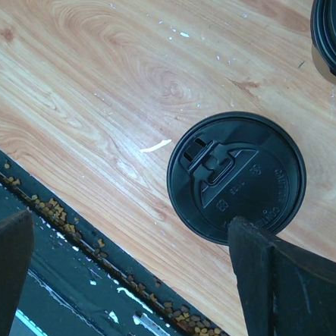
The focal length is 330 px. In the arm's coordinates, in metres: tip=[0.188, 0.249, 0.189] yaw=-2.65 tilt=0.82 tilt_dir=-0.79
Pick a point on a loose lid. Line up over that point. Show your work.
Loose lid: at (236, 178)
Going straight down, the gripper lands at: (168, 195)
Error right in the image ≈ 0.044 m
Error up in the image ≈ 0.013 m
Image right, in the arm's axes = (cos(yaw), sin(yaw)) = (cos(-2.65), sin(-2.65)) = (-0.882, -0.472)
Image up, in the arm's axes = (-sin(yaw), cos(yaw)) = (0.472, -0.882)
Move = error right × image right + error up × image up = 0.044 × (-0.882, -0.472) + 0.013 × (0.472, -0.882) = (-0.033, -0.032) m
Goal = tip + move = (0.188, 0.249) + (-0.033, -0.032) = (0.155, 0.217) m
Distance to move = √((-0.033)² + (-0.032)²) = 0.046 m
Lined up before the move (within 0.02 m)? 0.046 ≥ 0.02, so no
